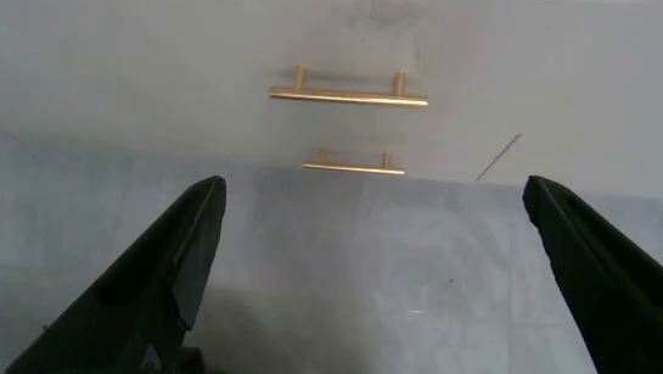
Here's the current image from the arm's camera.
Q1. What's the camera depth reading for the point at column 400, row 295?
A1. About 74.2cm.

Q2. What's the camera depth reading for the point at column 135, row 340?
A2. About 7.7cm.

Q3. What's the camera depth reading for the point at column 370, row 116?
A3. About 42.8cm.

